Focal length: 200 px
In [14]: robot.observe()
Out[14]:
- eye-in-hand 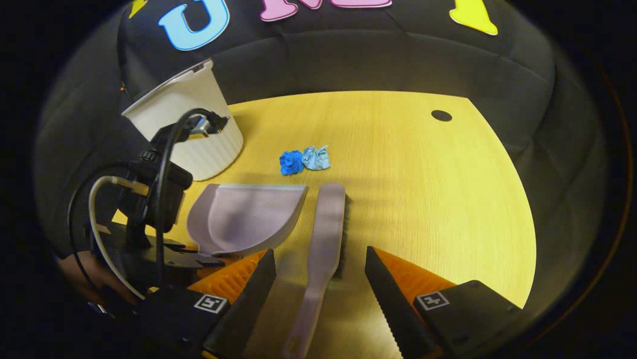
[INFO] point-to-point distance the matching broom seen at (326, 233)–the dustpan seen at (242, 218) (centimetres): 16
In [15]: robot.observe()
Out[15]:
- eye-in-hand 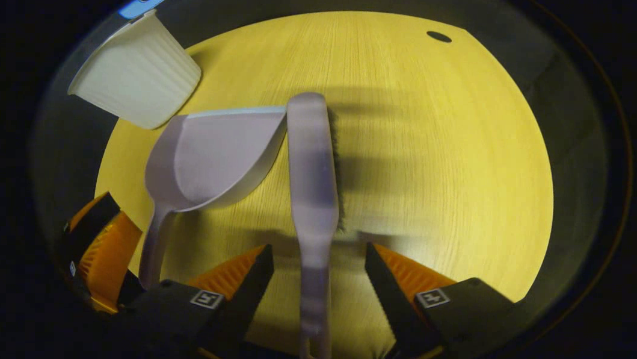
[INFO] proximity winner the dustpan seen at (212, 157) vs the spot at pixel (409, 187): spot at pixel (409, 187)
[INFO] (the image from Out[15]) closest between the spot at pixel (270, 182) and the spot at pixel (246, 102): spot at pixel (270, 182)
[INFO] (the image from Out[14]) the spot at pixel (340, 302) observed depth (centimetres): 19
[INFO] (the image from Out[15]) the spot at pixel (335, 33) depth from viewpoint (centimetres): 22
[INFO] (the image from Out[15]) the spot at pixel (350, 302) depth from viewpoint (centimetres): 14
